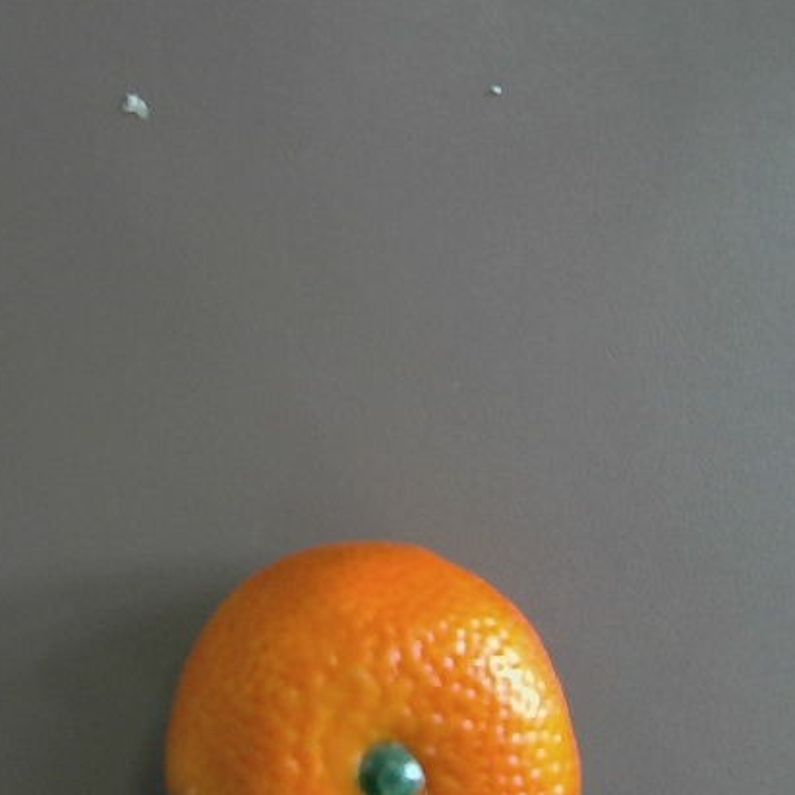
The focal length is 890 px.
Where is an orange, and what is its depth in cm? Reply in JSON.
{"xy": [370, 697], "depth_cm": 12.9}
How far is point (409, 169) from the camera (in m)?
0.207
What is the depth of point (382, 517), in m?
0.200
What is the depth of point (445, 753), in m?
0.129
